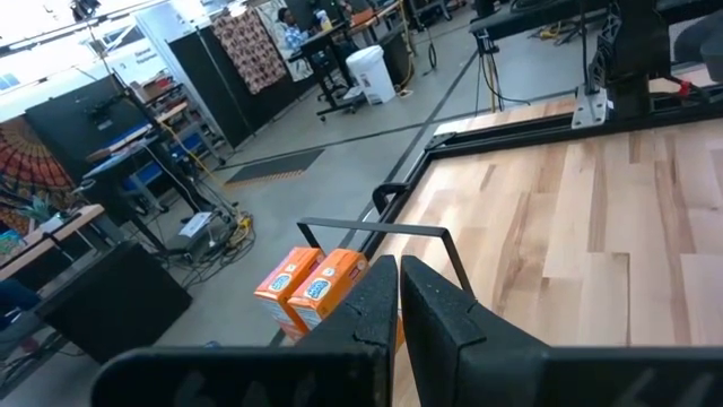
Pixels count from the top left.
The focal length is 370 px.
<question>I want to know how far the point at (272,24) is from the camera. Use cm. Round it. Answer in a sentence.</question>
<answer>The point at (272,24) sits 561 cm from the camera.</answer>
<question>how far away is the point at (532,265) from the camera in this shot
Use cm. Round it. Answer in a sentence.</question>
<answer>The z-distance from the camera to the point at (532,265) is 46 cm.</answer>
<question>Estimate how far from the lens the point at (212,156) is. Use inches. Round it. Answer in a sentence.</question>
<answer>The distance between the lens and the point at (212,156) is 207 in.</answer>
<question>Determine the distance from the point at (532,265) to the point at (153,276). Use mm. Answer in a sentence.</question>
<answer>Measured point to point, the point at (532,265) and the point at (153,276) are 2456 mm apart.</answer>
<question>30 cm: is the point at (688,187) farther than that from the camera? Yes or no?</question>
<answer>Yes.</answer>
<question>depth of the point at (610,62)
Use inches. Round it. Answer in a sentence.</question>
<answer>Along the camera's viewing axis, the point at (610,62) is 21 in out.</answer>
